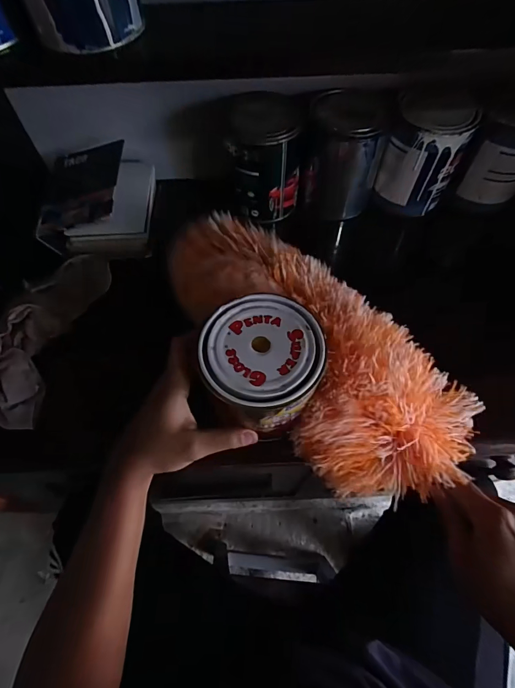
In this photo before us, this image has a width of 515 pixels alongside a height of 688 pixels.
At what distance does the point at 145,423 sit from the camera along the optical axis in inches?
13.11

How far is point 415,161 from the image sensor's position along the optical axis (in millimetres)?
459

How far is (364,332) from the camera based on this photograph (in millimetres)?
318

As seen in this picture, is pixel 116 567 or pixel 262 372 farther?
pixel 116 567

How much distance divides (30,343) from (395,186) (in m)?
0.525

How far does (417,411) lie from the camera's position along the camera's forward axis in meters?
0.316

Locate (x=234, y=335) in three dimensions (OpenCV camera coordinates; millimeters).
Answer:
(-20, -7, 303)

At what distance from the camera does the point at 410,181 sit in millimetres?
486

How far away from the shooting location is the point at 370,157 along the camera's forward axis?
454mm

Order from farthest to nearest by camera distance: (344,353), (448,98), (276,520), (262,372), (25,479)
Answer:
(276,520) > (25,479) > (448,98) > (344,353) > (262,372)

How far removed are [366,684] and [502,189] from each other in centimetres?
63.7

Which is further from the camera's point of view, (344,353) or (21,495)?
(21,495)

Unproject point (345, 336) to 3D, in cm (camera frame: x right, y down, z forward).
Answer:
(8.0, -0.7, 31.9)

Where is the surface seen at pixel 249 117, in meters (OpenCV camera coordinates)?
(-0.011, -0.289, 0.448)

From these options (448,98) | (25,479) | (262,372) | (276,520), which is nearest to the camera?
(262,372)

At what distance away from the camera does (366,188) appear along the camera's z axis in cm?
51.4

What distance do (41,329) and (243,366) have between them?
286mm

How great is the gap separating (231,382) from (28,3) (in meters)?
0.399

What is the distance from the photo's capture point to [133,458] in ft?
1.078

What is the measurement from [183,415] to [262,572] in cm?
92.9

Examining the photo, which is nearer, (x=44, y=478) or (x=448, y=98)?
(x=448, y=98)

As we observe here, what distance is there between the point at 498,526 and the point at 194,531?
0.981 meters

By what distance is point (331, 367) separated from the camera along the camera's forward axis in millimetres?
315
